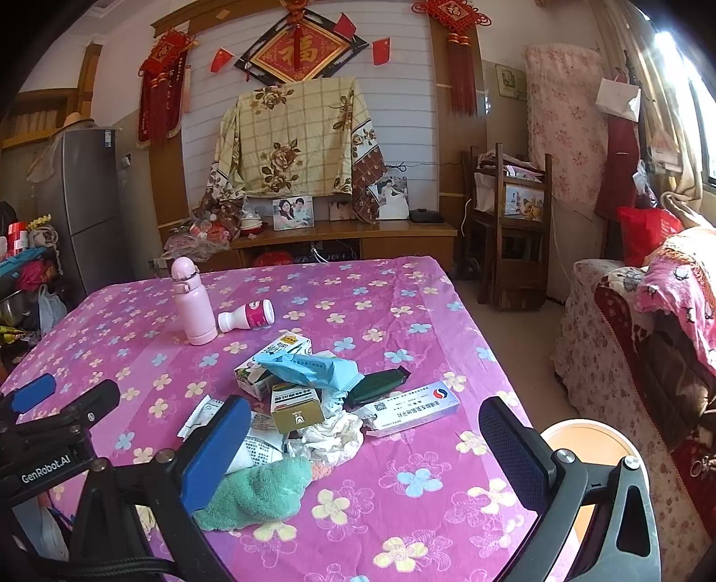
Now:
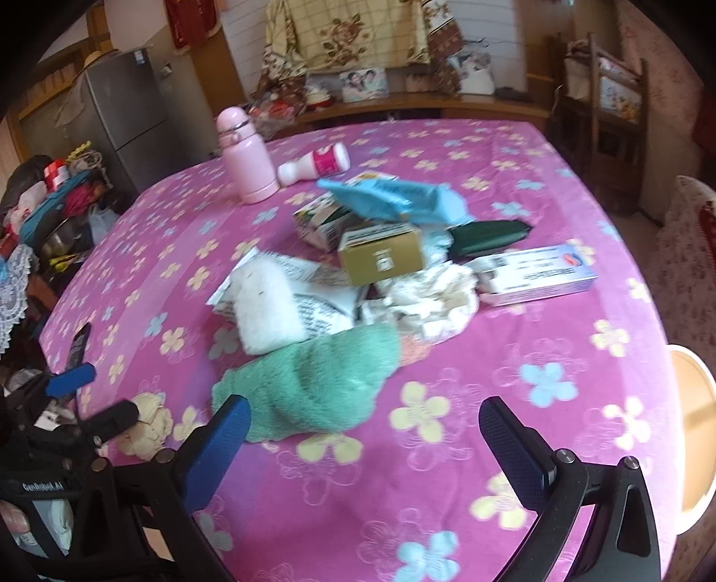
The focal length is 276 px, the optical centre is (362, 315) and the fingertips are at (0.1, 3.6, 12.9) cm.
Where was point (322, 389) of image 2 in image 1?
[268, 494]
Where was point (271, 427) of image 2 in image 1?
[236, 519]
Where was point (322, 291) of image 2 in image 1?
[260, 434]
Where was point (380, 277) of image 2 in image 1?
[297, 427]
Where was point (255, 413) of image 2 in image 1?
[226, 510]
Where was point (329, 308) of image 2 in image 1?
[265, 445]
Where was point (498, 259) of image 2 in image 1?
[379, 404]
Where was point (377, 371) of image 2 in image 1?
[299, 483]
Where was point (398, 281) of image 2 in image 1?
[309, 428]
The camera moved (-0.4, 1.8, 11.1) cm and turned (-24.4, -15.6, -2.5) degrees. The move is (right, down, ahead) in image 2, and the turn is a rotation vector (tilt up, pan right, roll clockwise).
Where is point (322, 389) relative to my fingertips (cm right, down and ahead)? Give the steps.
In image 1: (268, 494)
Lens distortion: too large to triangulate
Estimated depth ~ 13.2 cm
Right of the camera = (x - centre x) * depth / focal length = (322 - 362) * 13.2 / 276 = -1.9 cm
Down from the camera = (y - centre y) * depth / focal length = (389 - 315) * 13.2 / 276 = 3.5 cm
From the fingertips = (right, down, depth) - fingertips = (-1.9, 3.5, 13.2) - (0.1, 3.6, 12.9) = (-2.0, -0.1, 0.3) cm
If I closed now, would that point be between the fingertips? maybe
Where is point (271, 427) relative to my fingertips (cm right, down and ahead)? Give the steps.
In image 1: (236, 519)
Lens distortion: too large to triangulate
Estimated depth ~ 15.0 cm
Right of the camera ~ -5.5 cm
Down from the camera ~ 6.7 cm
From the fingertips = (right, down, depth) - fingertips = (-5.5, 6.7, 15.0) - (0.1, 3.6, 12.9) = (-5.6, 3.1, 2.1) cm
If I closed now, would that point be between the fingertips? no
